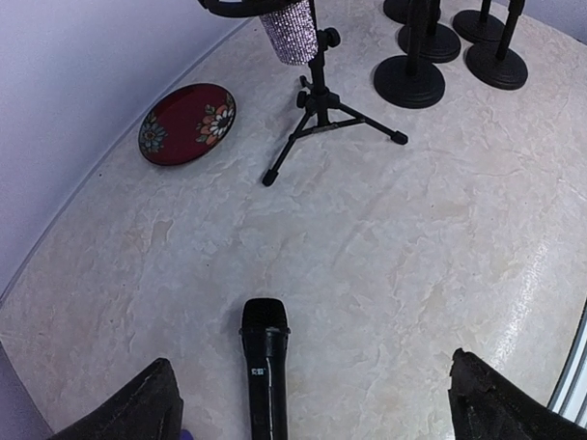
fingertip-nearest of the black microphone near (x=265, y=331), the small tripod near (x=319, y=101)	The black microphone.
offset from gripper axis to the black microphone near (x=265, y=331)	0.043 m left, then 0.148 m down.
